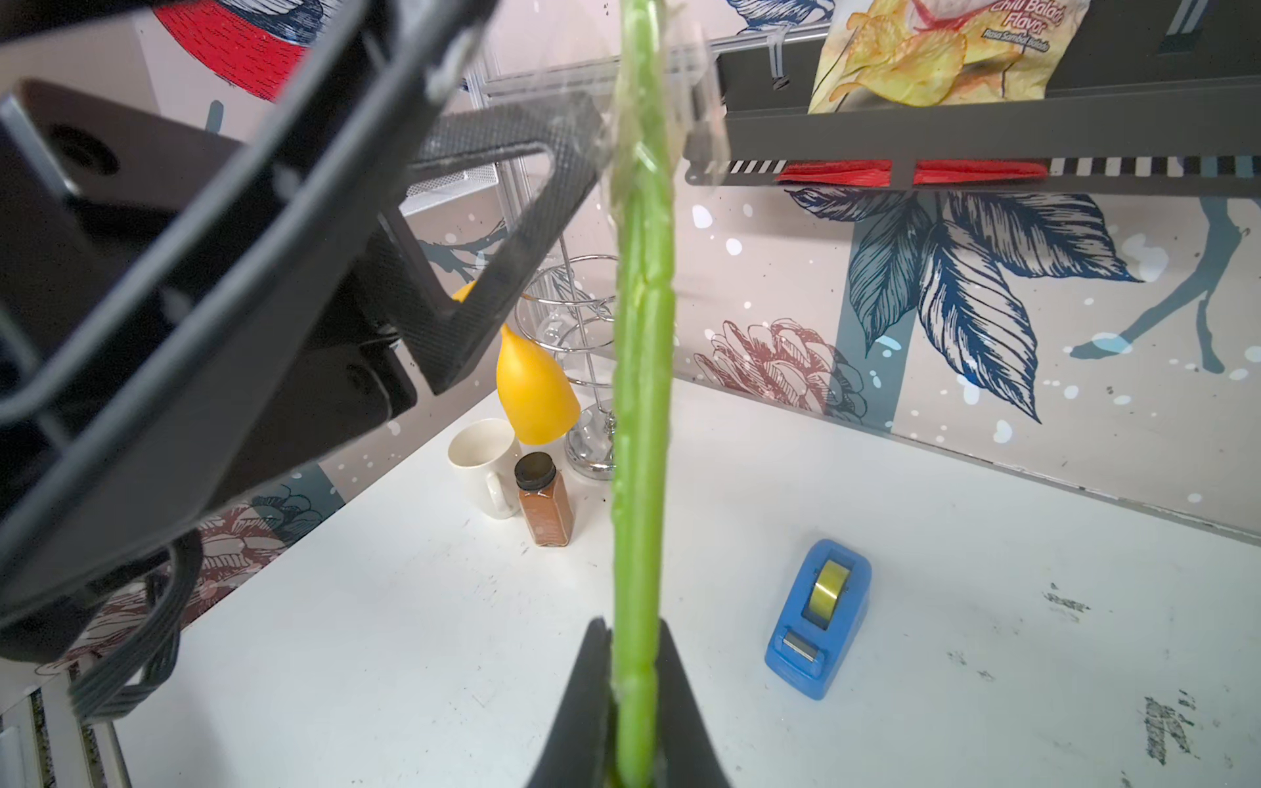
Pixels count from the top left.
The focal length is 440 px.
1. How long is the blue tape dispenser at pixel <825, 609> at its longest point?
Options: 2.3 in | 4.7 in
4.7 in
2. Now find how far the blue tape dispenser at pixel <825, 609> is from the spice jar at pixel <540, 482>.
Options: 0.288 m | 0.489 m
0.288 m
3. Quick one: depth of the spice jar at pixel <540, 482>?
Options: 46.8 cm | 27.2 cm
46.8 cm
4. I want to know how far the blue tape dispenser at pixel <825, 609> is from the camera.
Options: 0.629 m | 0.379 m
0.379 m
